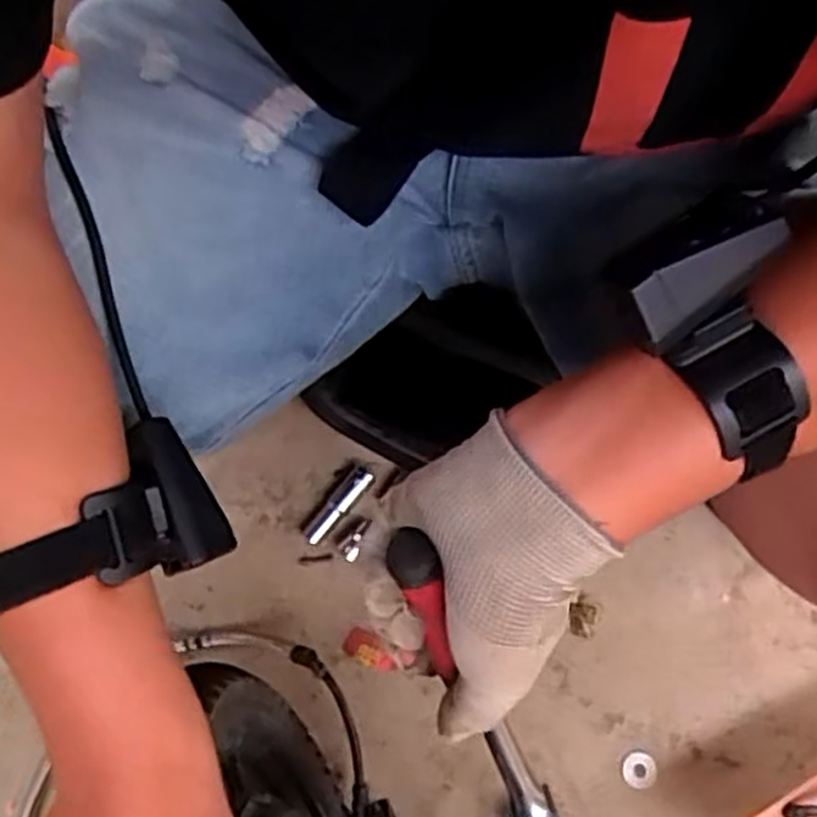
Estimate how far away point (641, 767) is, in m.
0.69
